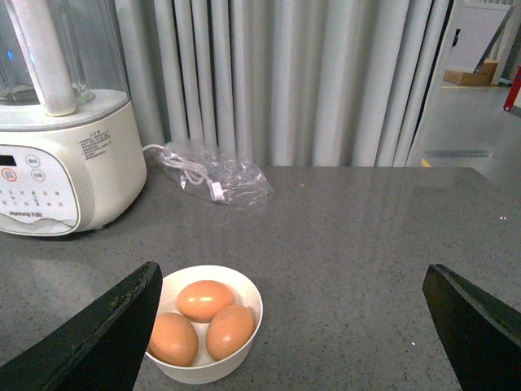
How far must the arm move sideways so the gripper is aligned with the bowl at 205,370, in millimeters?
left 53 millimeters
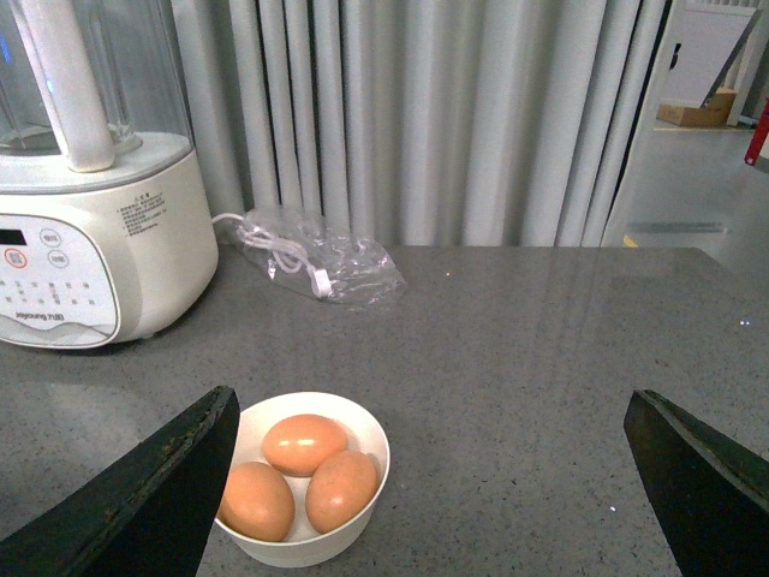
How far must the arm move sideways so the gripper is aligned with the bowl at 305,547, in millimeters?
left 51 millimeters
